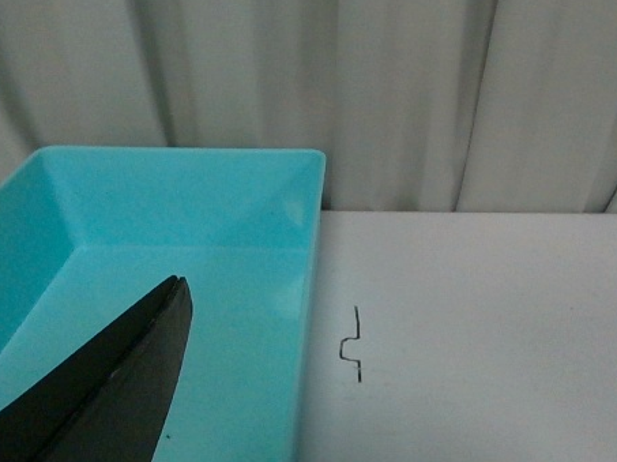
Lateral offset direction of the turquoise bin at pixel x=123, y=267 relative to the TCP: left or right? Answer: left
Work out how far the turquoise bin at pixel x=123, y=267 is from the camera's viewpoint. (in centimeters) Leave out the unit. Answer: 47.2
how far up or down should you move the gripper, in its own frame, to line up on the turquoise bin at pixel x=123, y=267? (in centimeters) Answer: 24.3 down
